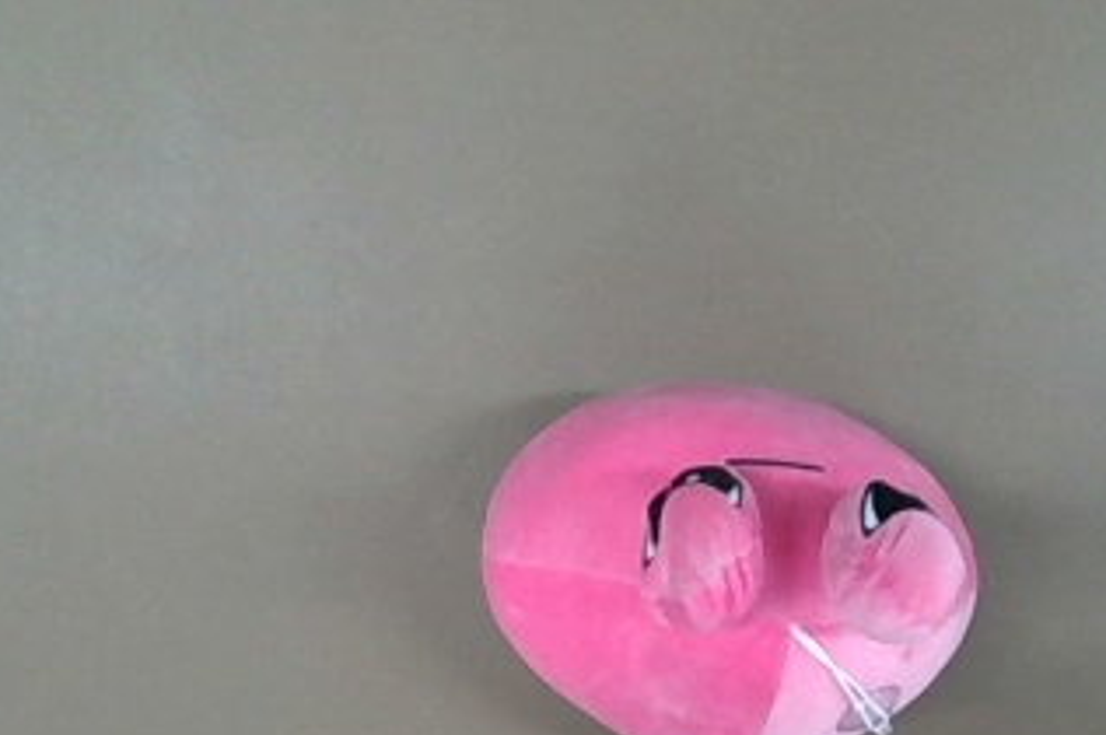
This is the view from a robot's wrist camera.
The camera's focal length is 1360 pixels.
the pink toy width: 17 cm
